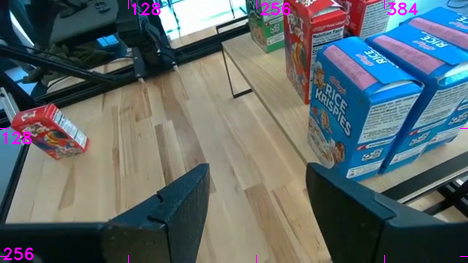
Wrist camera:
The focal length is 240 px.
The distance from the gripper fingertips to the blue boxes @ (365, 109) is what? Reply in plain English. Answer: Something like 97 mm.
